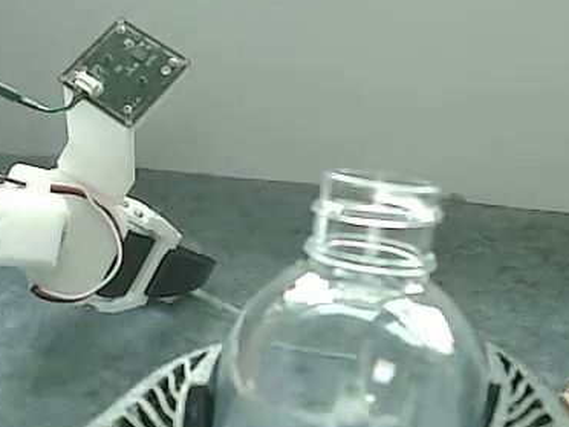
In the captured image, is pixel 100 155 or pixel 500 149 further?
pixel 500 149

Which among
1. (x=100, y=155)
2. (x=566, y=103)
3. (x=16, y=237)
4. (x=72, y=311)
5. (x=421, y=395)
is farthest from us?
(x=566, y=103)

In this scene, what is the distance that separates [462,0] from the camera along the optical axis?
1.361 ft

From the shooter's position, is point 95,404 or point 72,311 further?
point 72,311

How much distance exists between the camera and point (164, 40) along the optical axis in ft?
1.57

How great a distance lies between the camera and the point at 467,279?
38.7 cm

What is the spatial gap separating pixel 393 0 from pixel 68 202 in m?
0.25

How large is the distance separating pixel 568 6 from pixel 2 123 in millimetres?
415

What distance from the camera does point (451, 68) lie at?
434mm

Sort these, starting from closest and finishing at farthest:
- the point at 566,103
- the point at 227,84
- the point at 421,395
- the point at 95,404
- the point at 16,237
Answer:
the point at 421,395 < the point at 16,237 < the point at 95,404 < the point at 566,103 < the point at 227,84

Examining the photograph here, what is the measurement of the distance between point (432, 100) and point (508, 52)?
0.180ft

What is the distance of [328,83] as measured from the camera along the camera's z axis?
0.46m

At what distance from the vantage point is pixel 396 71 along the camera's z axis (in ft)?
1.46

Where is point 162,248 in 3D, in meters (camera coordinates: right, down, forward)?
(-0.055, 0.016, 0.317)

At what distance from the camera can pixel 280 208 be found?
0.47 metres

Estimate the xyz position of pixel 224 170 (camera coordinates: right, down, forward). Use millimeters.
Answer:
(-45, -32, 513)

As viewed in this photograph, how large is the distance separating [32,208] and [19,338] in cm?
12.1

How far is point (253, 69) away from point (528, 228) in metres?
0.21

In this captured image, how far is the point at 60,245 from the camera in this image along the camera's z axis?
27.5cm

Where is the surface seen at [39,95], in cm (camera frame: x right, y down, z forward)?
(-18.3, -8.8, 52.8)

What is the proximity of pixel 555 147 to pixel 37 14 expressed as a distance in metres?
0.36

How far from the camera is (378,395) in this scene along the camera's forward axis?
0.11 metres

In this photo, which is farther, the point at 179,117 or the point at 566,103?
the point at 179,117
